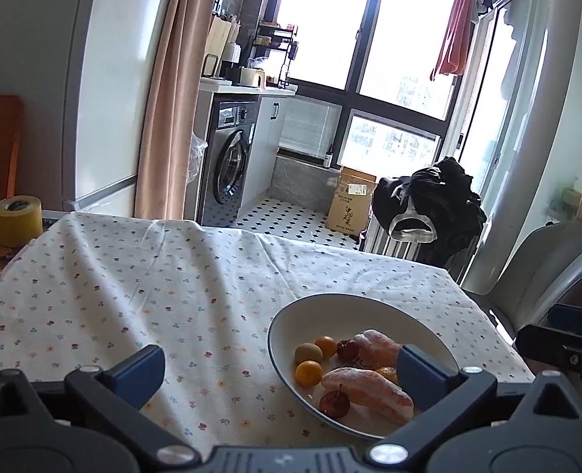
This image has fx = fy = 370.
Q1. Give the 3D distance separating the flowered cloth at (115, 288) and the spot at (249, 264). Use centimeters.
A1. Roughly 20.2 centimeters.

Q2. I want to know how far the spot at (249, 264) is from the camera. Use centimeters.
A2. Roughly 53.0 centimeters.

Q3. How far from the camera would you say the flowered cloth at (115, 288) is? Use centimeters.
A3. Roughly 39.3 centimeters.

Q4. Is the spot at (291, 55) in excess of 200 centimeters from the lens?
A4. Yes.

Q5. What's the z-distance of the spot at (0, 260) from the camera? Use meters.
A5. Roughly 0.380 meters.

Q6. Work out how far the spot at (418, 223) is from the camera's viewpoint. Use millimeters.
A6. Roughly 1314 millimeters.

